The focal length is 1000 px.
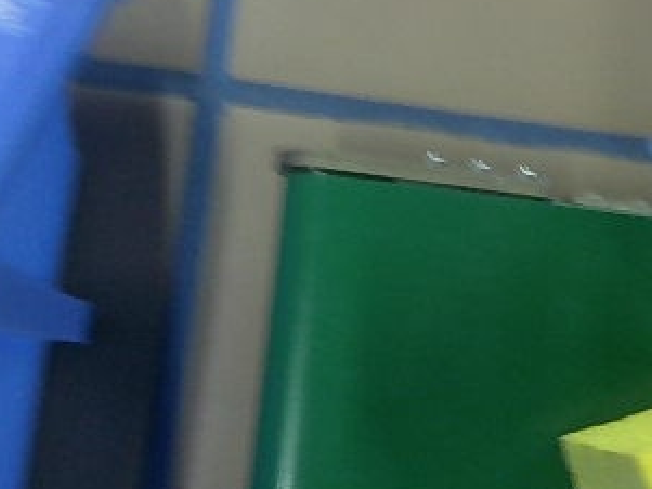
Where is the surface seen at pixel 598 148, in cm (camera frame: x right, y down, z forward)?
(10.2, -3.6, 36.7)

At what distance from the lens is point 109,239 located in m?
0.36

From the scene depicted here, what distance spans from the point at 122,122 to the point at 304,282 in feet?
0.37

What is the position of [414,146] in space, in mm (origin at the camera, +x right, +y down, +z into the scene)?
(32, -36, 366)

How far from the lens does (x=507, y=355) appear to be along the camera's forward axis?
288 millimetres

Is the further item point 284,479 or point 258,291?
point 258,291

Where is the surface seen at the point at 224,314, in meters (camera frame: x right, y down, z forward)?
(-0.034, 0.024, 0.355)

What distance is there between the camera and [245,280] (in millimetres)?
356

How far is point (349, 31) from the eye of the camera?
0.37 metres

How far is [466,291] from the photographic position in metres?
0.29

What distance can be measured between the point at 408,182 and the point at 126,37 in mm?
132

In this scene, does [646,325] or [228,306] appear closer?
[646,325]

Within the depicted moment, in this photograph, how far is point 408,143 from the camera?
36.6cm

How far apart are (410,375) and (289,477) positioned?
0.140 feet

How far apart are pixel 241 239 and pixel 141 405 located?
0.211 feet

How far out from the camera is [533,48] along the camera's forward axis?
37.1 centimetres

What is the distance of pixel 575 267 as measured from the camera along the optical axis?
0.957ft

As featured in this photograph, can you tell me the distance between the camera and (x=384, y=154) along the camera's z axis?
0.36 metres

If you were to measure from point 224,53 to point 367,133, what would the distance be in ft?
0.19

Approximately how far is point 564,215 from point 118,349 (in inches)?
6.23

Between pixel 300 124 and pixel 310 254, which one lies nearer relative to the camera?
pixel 310 254
